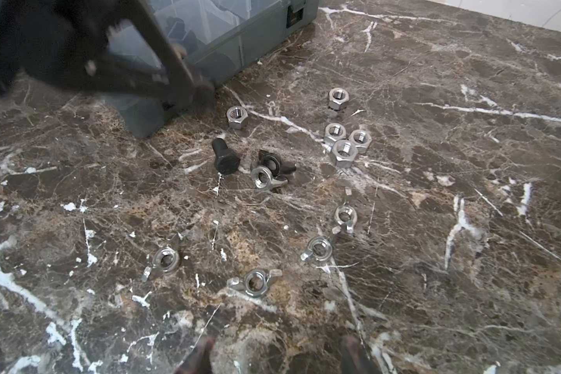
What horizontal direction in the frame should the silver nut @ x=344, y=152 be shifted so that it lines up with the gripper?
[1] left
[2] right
1
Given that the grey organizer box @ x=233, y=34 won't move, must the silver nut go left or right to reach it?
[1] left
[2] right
1
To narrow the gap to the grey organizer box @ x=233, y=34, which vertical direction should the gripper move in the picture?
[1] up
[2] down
1
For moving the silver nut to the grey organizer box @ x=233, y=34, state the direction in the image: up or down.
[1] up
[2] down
1
